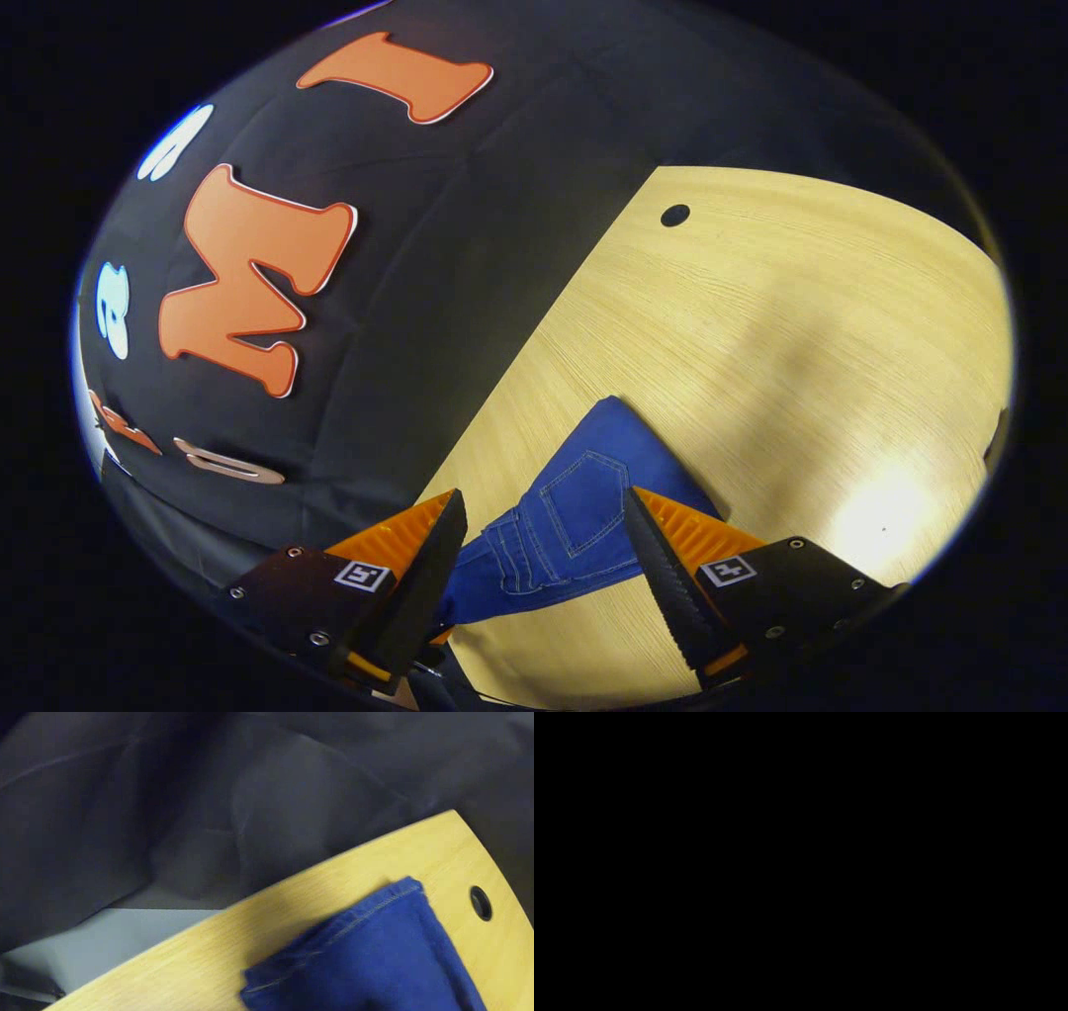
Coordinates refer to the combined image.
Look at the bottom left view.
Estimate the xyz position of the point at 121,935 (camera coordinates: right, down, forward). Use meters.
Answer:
(-0.504, 0.244, 0.761)

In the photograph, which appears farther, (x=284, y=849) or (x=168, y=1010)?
(x=284, y=849)

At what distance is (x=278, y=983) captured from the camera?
0.169 metres

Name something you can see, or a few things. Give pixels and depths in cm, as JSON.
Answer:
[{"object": "jeans", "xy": [372, 996], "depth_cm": 17.3}, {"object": "cuffs", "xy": [336, 936], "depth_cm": 19.7}]

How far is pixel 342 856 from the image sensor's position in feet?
0.856

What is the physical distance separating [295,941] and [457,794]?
413mm

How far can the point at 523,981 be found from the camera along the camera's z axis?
0.219 metres

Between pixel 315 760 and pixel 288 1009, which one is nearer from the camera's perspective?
pixel 288 1009

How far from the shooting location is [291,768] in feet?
1.541

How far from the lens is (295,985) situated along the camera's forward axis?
170 millimetres

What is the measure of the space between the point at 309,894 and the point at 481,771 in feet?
1.253

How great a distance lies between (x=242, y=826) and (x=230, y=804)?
2.37 inches

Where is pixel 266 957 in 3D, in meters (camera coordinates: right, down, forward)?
(-0.002, 0.079, 0.183)

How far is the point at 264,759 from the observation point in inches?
18.28

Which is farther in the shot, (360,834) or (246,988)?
(360,834)

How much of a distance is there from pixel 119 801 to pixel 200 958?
331 mm

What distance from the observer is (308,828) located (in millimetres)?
527

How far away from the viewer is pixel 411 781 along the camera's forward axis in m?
0.401
